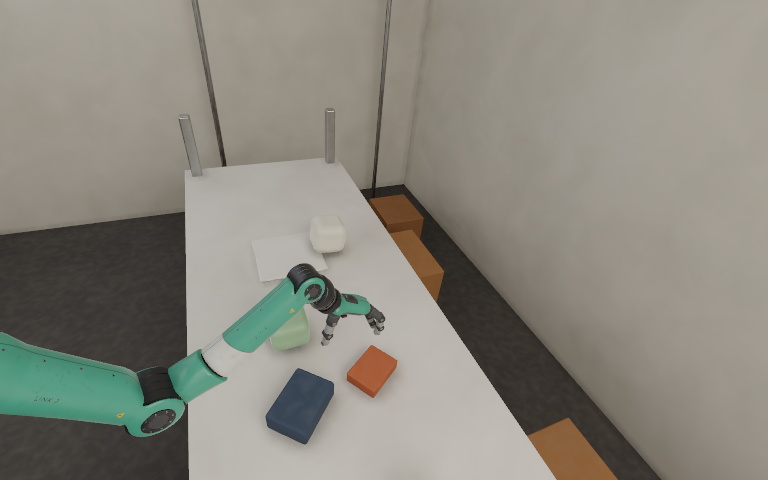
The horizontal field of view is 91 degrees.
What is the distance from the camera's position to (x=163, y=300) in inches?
90.23

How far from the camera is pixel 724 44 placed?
4.129ft

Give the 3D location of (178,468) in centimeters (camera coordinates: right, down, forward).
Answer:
(-86.4, 96.1, 158.6)

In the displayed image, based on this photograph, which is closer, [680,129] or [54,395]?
[54,395]

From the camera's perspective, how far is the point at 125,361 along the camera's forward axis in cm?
195.1

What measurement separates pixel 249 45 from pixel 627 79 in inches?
87.81

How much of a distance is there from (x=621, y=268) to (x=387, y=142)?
7.213ft

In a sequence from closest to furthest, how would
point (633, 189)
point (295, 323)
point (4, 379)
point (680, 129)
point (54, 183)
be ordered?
point (4, 379)
point (295, 323)
point (680, 129)
point (633, 189)
point (54, 183)

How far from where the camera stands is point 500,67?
223.5cm

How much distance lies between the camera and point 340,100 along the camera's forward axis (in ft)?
9.796

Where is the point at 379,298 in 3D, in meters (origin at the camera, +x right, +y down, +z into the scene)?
(-0.017, 0.217, 1.398)

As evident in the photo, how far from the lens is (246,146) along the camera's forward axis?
114.75 inches

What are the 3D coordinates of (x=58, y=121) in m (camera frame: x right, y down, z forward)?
(-2.044, -0.744, 2.369)

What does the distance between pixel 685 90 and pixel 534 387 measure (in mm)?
1532

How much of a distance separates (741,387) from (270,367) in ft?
5.485

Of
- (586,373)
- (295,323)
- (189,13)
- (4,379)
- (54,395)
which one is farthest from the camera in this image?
(189,13)

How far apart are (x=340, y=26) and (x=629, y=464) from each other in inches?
121.45

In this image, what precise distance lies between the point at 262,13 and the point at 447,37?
1257 millimetres

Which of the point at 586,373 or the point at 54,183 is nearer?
the point at 586,373

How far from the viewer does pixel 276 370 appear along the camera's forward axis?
1.125 m

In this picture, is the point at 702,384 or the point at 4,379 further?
the point at 702,384

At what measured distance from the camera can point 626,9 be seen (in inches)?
60.09

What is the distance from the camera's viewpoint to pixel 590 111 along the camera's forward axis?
5.733ft
